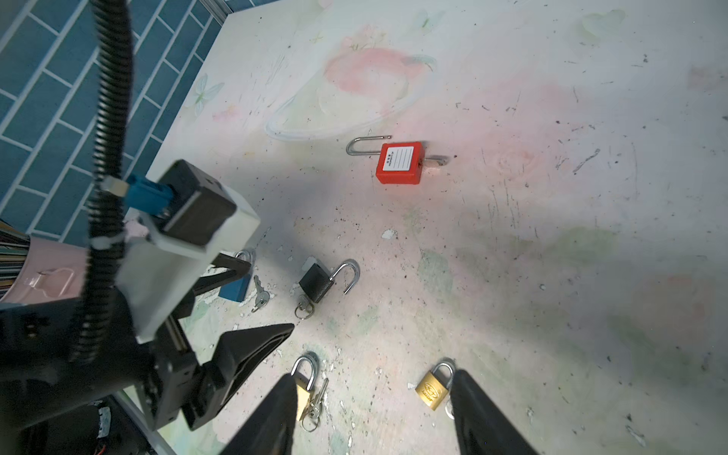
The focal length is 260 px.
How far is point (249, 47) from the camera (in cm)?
52.4
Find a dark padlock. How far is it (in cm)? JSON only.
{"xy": [317, 281], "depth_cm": 28.2}
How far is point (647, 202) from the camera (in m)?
0.200
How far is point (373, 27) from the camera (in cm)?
39.1
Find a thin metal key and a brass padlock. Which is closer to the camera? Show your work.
Thin metal key: at (261, 299), depth ~ 31.6 cm
Brass padlock: at (430, 389), depth ~ 21.2 cm
Comparison: 21.2 < 31.6
Answer: brass padlock
